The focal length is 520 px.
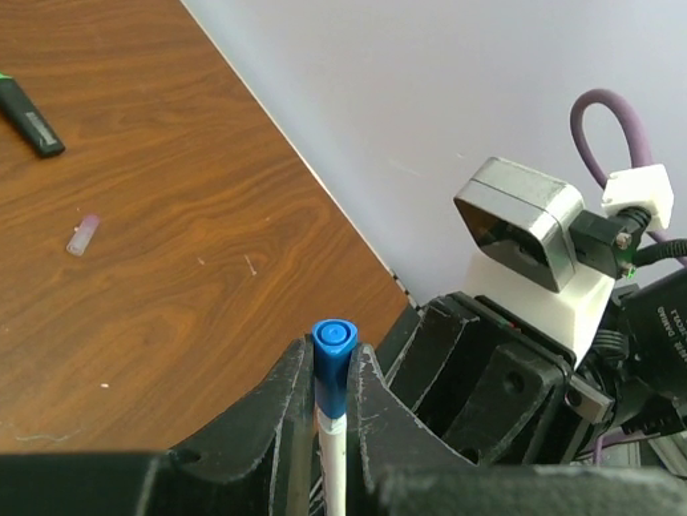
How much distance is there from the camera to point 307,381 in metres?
0.120

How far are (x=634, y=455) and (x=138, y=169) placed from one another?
42.98 inches

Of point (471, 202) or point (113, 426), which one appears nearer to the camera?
point (471, 202)

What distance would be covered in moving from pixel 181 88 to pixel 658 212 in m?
0.598

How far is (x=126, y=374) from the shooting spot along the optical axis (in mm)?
414

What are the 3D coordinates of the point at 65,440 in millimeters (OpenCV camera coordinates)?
(-192, 127, 360)

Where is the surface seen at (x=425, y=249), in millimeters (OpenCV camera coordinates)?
(127, -13, 794)

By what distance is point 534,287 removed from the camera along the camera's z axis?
19.7cm

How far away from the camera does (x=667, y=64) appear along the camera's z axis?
573 mm

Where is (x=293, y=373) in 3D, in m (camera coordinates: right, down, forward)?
(-0.011, 0.026, 0.115)

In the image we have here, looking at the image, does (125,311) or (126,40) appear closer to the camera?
(125,311)

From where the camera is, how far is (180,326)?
1.546 feet

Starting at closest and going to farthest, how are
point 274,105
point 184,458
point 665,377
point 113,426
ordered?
point 184,458
point 665,377
point 113,426
point 274,105

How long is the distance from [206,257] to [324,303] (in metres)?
0.160

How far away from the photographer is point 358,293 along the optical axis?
686 millimetres

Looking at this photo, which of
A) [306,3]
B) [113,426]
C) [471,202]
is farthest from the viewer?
[306,3]

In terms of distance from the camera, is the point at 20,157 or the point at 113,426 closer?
the point at 113,426

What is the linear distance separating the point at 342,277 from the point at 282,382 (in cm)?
57.1

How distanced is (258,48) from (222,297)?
45.2cm

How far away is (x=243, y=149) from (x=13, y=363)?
15.30 inches

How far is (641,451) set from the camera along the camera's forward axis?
111.9cm

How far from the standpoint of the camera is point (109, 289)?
44.2cm

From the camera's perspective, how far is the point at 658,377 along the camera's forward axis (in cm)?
22.4
